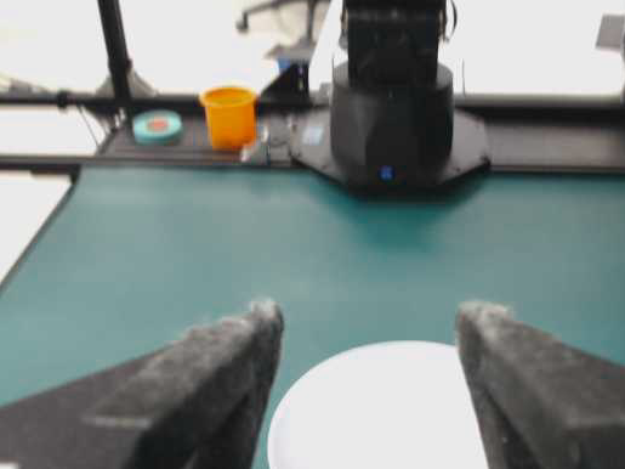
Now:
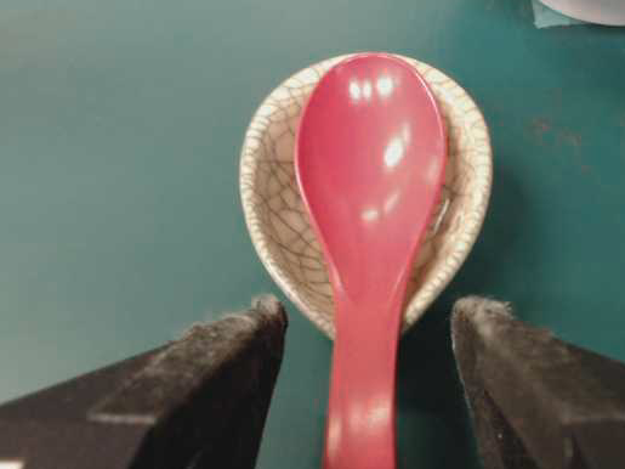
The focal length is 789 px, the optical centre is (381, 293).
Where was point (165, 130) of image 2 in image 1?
out of view
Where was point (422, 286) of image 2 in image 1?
out of view
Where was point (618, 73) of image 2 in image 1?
out of view
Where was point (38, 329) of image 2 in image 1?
out of view
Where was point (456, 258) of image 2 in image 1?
out of view
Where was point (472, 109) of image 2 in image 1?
out of view
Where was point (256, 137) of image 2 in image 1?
out of view
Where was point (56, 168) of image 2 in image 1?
out of view
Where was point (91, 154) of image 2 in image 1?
out of view
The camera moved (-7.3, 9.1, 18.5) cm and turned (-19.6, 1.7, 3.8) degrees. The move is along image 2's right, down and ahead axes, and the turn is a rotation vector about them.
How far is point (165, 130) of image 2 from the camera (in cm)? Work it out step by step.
Same point in image 1: out of view, so can't triangulate
Estimated depth ≈ 24.9 cm
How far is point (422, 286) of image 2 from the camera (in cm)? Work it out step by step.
Same point in image 1: out of view, so can't triangulate
Estimated depth ≈ 18.5 cm
